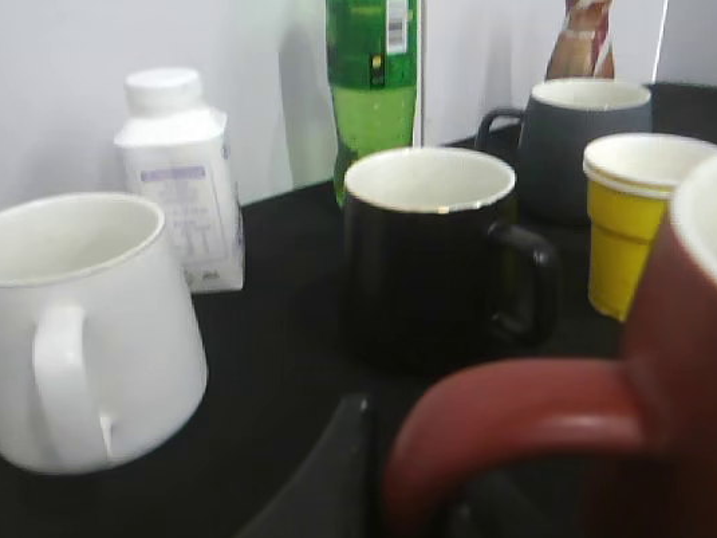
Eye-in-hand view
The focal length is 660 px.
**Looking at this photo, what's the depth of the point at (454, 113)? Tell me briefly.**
The point at (454, 113) sits 606mm from the camera.

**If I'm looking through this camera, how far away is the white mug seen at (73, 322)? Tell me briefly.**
The white mug seen at (73, 322) is at a depth of 224mm.

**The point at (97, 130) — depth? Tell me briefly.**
The point at (97, 130) appears at a camera distance of 421mm.

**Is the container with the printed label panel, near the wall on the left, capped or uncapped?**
It is capped.

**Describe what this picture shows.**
Several mugs in different colours stand on a black surface, along with yellow cups, a white carton-like container and bottles near a pale wall.

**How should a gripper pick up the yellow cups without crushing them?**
Grip the sides gently.

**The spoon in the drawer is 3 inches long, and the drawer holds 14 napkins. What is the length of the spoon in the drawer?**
The spoon is 3 inches long.

